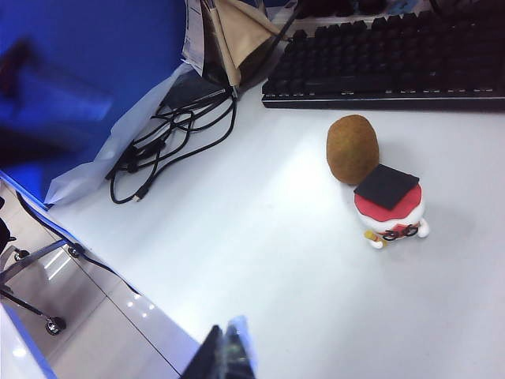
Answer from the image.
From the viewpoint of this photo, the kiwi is 13 inches away.
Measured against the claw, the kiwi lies right.
